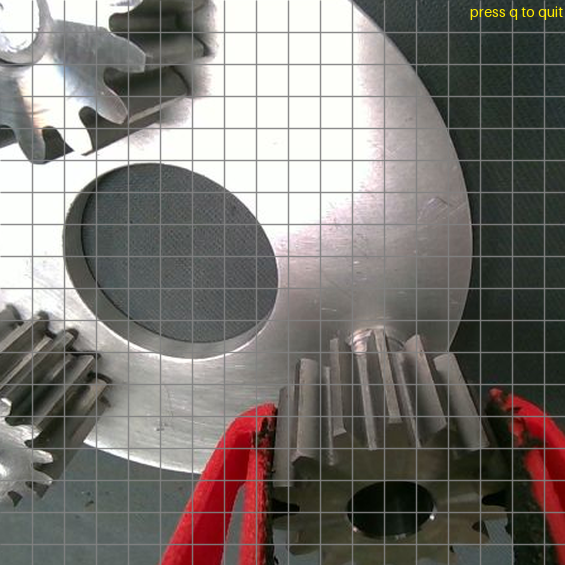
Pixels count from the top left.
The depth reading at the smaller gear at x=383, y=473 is 0.080 metres.
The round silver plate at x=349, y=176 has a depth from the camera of 0.101 metres.
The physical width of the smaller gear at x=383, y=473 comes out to 0.038 metres.
